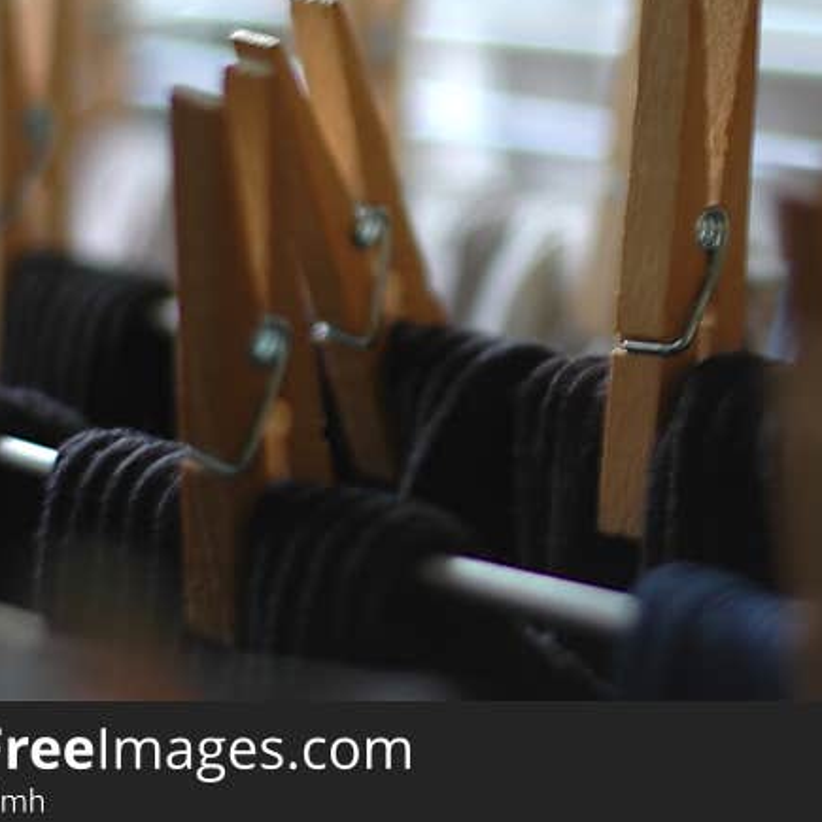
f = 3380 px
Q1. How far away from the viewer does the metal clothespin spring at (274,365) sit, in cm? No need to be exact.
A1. 43 centimeters

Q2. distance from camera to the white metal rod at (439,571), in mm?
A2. 417 millimeters

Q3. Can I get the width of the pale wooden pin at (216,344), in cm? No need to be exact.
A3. 1 centimeter

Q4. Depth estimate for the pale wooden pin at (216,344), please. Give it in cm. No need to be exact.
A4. 43 centimeters

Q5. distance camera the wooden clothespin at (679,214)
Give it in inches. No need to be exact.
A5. 17 inches

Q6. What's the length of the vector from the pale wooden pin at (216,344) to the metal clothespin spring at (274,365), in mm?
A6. 10 millimeters

